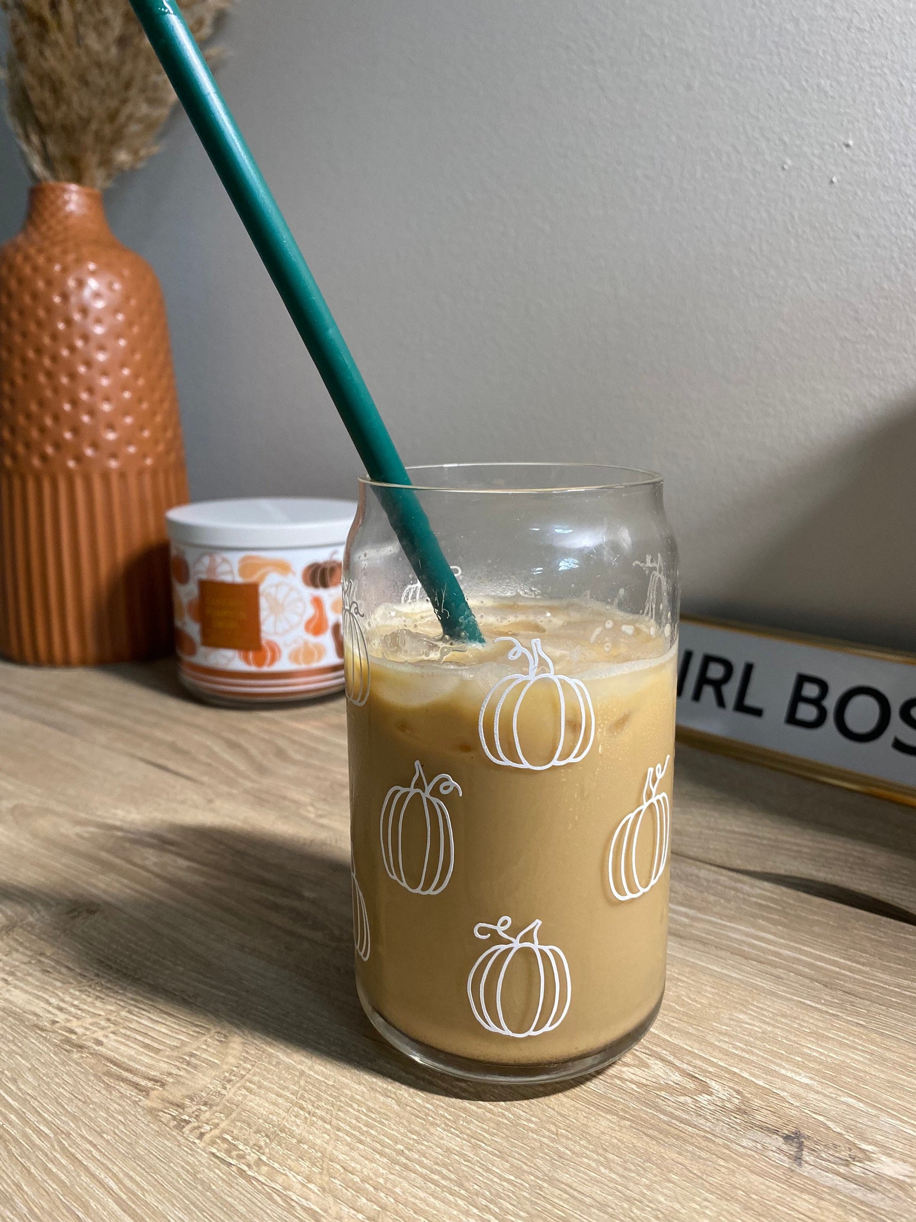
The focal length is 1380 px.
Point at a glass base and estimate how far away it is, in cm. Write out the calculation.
Location: (496, 1068)
Endpoints: (374, 1027), (638, 1041)
Apparent span = √((638 − 374)² + (1041 − 1027)²) = 264 px
Actual span ≈ 6.6 cm
Depth = focal length × actual span / apparent span = 1380 × 6.6 / 264 = 34.5 cm
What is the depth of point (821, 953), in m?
0.396
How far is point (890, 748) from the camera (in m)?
0.491
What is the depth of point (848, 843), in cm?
45.9
